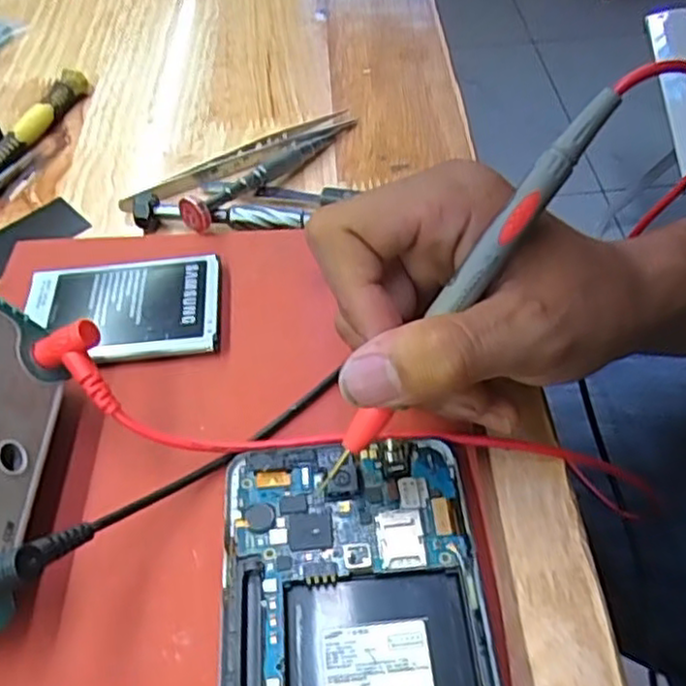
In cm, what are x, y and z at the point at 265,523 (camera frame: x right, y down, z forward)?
(-2.5, 5.8, 22.7)

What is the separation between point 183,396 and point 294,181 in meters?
0.142

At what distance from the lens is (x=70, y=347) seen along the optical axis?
234mm

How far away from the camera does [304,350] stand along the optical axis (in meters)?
0.280

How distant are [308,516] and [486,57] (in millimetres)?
1949

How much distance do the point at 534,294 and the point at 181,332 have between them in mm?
138

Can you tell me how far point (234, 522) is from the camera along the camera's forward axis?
0.229 meters

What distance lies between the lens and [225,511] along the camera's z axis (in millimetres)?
233

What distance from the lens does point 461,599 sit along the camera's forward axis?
212mm

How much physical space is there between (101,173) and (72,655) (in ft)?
0.810

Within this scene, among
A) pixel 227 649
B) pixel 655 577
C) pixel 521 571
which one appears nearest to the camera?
pixel 227 649

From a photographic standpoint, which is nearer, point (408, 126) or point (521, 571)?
point (521, 571)

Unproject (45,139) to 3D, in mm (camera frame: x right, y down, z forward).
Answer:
(-162, -111, 388)

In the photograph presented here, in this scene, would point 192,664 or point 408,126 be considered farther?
point 408,126

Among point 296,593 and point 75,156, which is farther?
point 75,156

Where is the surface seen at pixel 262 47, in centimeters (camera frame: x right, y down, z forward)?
(-5.0, -18.4, 44.3)

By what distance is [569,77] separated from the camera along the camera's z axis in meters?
2.054

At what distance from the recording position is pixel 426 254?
8.54 inches

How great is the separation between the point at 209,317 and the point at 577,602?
6.59 inches

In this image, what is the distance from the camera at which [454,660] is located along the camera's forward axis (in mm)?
202

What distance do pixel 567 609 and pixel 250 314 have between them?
160 mm

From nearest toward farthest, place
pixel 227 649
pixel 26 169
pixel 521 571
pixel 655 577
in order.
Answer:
pixel 227 649 → pixel 521 571 → pixel 26 169 → pixel 655 577

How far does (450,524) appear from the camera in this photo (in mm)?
225
